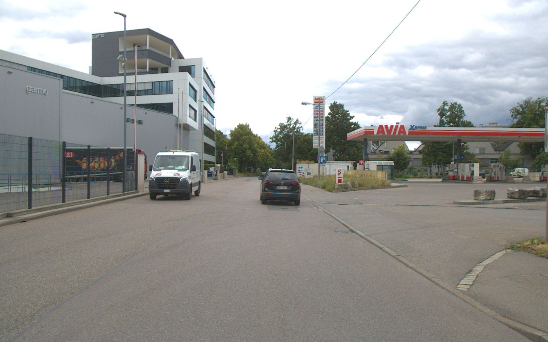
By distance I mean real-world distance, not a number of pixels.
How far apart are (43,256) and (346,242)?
619 centimetres

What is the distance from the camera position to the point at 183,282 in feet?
21.9

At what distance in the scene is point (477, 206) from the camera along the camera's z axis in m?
21.2

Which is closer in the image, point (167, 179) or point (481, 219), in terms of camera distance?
point (481, 219)

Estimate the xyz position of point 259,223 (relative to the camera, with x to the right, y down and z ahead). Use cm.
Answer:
(-43, 149, 1430)

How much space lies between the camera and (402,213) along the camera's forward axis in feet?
58.4

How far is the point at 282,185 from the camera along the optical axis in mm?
21639

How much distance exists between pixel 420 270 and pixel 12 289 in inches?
238

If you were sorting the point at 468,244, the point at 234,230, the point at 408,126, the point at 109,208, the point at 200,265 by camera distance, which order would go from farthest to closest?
the point at 408,126 > the point at 109,208 > the point at 234,230 > the point at 468,244 > the point at 200,265

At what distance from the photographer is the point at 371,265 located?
839 cm

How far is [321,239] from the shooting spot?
11.5m

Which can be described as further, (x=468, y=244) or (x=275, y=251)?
(x=468, y=244)

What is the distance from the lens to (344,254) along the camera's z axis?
9544 mm

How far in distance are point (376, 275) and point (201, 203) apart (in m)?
14.8

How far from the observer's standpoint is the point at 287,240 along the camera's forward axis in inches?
434

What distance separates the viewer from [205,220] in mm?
14530

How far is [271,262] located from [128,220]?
7058 millimetres

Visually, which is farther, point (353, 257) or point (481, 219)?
point (481, 219)

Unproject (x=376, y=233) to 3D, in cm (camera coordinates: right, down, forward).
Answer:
(266, 156, 1260)

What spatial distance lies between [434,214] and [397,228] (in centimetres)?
432

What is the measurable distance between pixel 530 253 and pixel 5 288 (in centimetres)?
872

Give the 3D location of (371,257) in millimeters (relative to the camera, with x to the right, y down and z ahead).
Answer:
(1849, 1558, 9189)

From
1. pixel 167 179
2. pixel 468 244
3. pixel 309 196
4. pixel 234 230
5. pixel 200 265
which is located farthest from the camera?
pixel 309 196
